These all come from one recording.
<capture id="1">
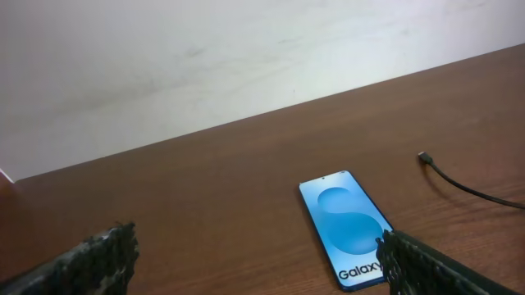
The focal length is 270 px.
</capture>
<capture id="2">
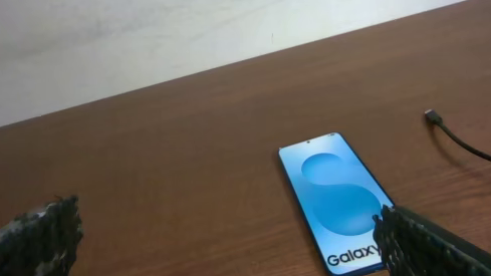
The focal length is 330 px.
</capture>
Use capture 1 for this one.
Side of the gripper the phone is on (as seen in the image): right
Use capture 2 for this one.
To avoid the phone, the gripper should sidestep left.
